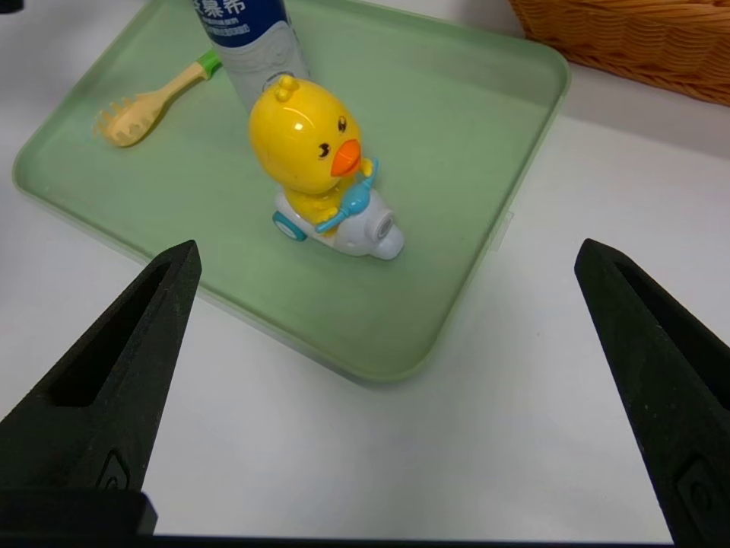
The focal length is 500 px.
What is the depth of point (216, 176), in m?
0.37
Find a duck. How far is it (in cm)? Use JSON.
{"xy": [304, 128], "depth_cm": 23.2}
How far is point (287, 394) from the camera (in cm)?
29.8
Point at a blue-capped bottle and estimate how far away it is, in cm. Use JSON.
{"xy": [246, 23], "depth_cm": 26.4}
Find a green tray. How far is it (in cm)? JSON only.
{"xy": [449, 90], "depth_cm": 36.1}
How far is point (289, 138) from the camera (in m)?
0.23
